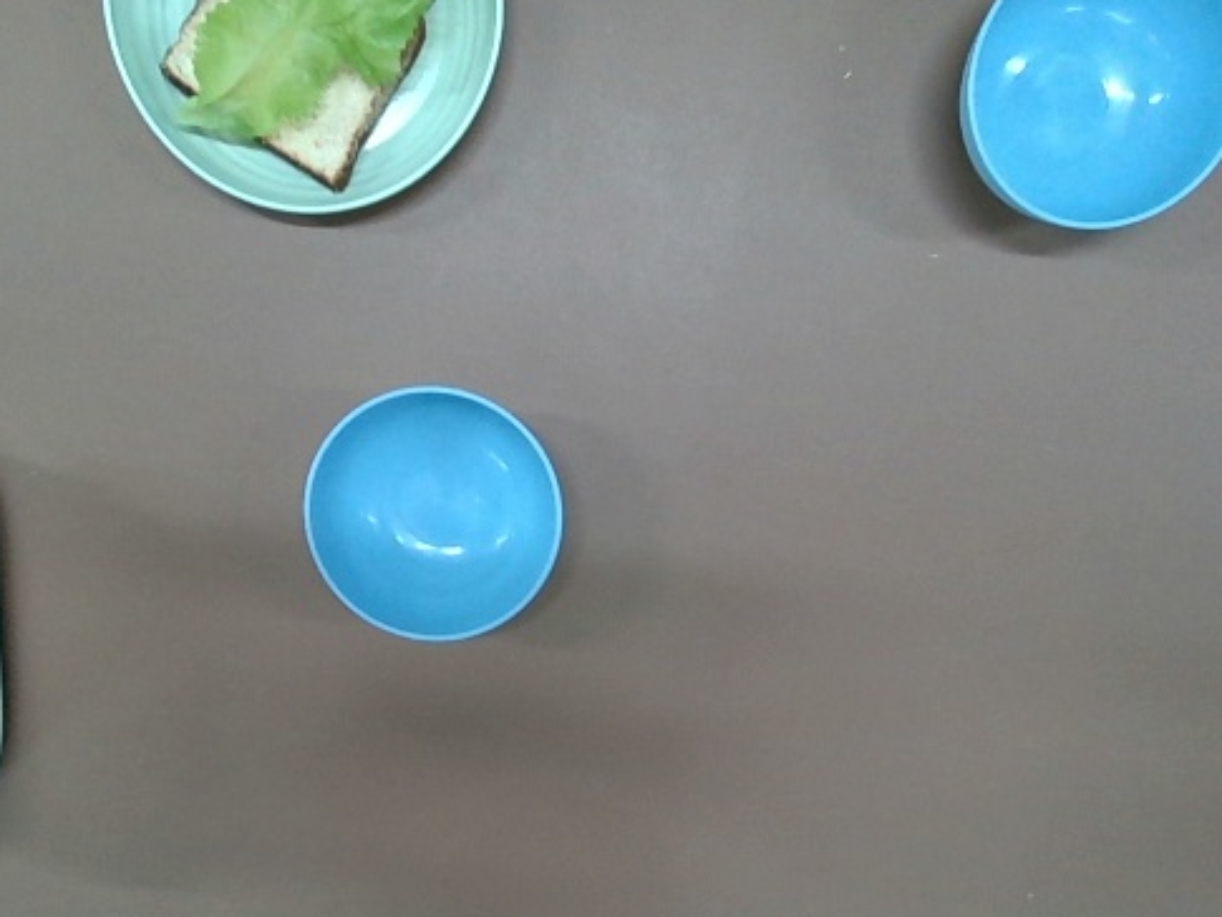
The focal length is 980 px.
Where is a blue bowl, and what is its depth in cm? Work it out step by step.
Location: (429, 492)
Endpoints: (433, 386), (433, 641)
Size in the image = 641 - 386 = 255 px
Physical size ≈ 13.6 cm
Depth = focal length · physical size / size in the image = 980 · 13.6 / 255 = 52.3 cm
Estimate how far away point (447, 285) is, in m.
0.535
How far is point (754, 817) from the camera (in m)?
0.604
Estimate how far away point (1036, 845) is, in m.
0.606
